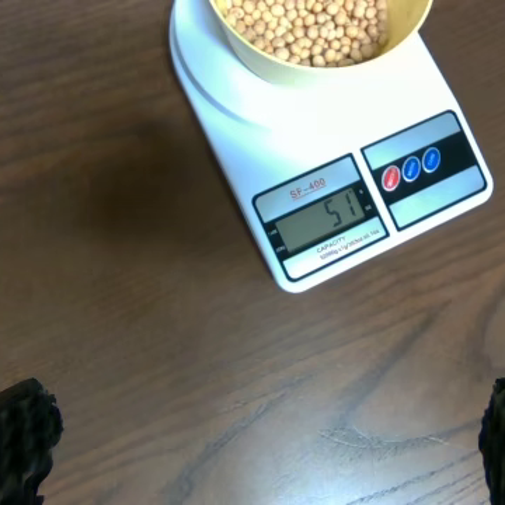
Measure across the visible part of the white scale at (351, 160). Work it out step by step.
Actual size ≈ 15.1 cm
Edge pixels: (217, 156), (430, 55)
Size in pixels = √((430 − 217)² + (156 − 55)²) = 236 px
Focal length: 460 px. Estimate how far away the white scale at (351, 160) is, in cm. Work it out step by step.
Distance from the camera = focal length × actual size / size in pixels = 460 × 15.1 / 236 = 29.4 cm
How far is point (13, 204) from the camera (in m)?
0.274
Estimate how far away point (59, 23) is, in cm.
29.7
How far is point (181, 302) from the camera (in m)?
0.272
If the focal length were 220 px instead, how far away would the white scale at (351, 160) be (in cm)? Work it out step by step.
Distance from the camera = focal length × actual size / size in pixels = 220 × 15.1 / 236 = 14.1 cm
